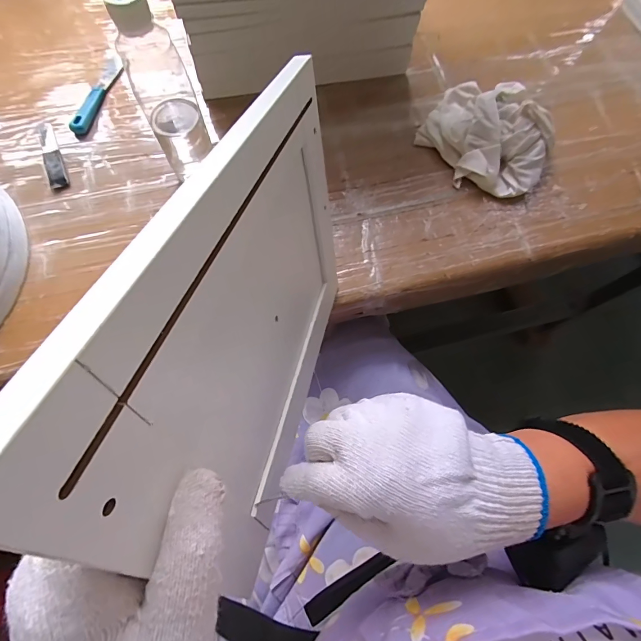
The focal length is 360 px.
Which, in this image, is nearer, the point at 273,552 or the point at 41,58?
the point at 273,552

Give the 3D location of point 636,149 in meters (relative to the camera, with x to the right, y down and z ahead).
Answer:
(0.445, -0.241, 0.503)

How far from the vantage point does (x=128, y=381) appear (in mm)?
108

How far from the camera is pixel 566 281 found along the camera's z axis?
1021mm

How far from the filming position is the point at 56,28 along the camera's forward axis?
0.56m

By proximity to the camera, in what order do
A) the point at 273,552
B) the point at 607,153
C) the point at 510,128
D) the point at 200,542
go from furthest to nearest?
the point at 607,153
the point at 510,128
the point at 273,552
the point at 200,542

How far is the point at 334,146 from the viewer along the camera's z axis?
47.3 centimetres

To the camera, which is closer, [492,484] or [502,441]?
[492,484]

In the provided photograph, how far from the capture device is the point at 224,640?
13.75 inches

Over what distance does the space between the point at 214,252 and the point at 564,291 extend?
1184 mm

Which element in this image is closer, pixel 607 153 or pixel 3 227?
pixel 3 227

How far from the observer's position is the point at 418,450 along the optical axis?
18.4cm

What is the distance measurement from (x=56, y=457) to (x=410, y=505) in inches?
5.79

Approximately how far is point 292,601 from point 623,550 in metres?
0.34

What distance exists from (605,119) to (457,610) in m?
0.65

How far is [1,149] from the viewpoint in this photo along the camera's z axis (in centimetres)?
46.4

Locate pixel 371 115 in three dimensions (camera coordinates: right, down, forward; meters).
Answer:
(0.071, -0.288, 0.503)

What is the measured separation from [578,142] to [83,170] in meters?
0.67

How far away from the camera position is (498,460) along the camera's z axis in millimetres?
197

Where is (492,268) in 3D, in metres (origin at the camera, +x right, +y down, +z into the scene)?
(0.208, -0.063, 0.432)

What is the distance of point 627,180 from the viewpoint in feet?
1.62

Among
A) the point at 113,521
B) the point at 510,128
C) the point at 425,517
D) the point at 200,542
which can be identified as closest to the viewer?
the point at 113,521
